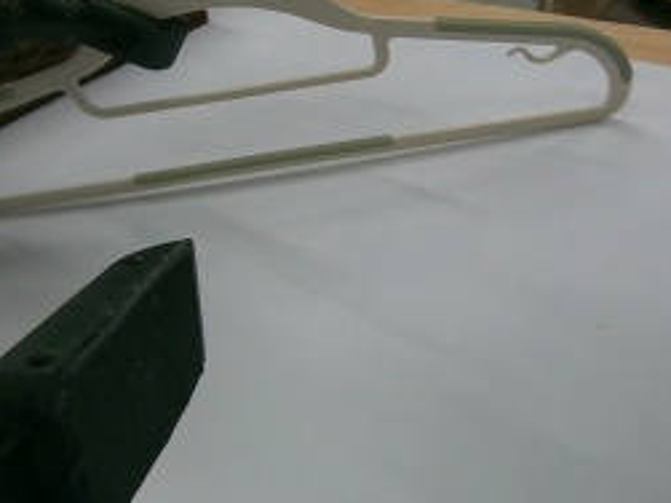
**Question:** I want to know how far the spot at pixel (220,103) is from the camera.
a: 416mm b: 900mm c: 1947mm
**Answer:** a

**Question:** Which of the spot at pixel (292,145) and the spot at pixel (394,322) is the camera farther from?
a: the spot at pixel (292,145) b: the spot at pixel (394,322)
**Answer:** a

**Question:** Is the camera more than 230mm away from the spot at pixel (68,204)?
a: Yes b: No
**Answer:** a

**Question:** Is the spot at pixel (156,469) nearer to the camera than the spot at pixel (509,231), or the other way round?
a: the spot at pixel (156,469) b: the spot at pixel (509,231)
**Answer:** a

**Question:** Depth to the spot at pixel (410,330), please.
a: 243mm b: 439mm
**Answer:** a

